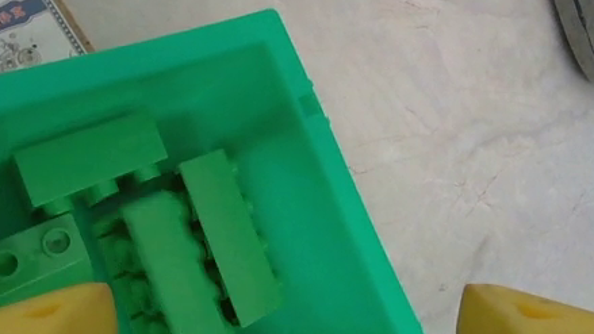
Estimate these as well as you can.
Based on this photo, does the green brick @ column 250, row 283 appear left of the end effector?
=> Yes.
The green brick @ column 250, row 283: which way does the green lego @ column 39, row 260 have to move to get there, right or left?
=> Right.
